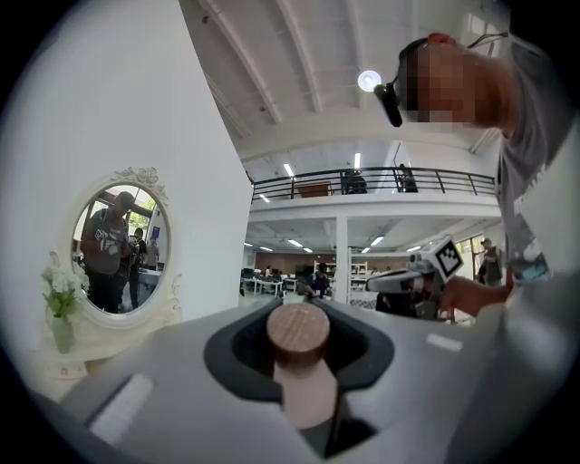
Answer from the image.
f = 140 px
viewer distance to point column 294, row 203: 309.0 cm
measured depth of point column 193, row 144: 66.2 cm
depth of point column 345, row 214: 271.0 cm
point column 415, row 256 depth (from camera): 21.6 cm
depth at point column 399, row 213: 235.4 cm
